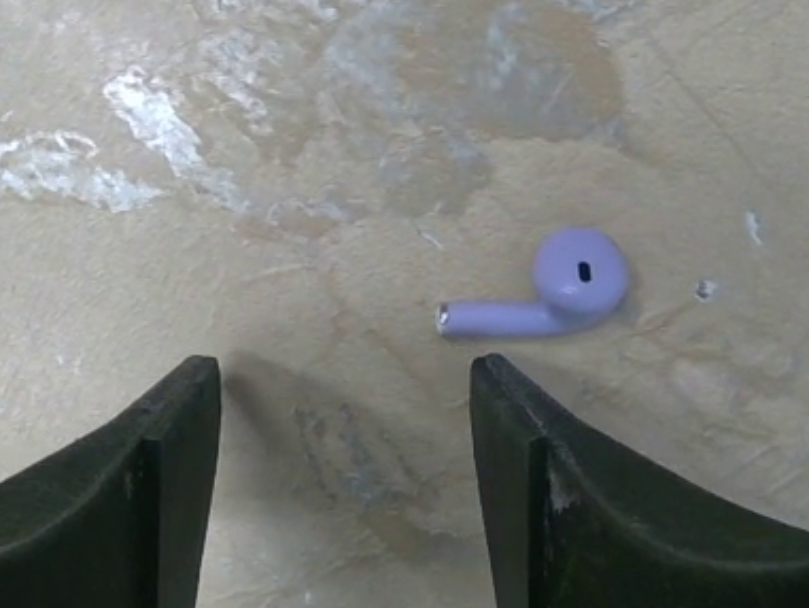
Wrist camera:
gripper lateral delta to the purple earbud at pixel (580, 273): right: 4.2 cm
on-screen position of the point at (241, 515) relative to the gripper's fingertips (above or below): below
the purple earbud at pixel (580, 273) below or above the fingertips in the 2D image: above
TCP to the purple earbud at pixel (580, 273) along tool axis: 1.2 cm
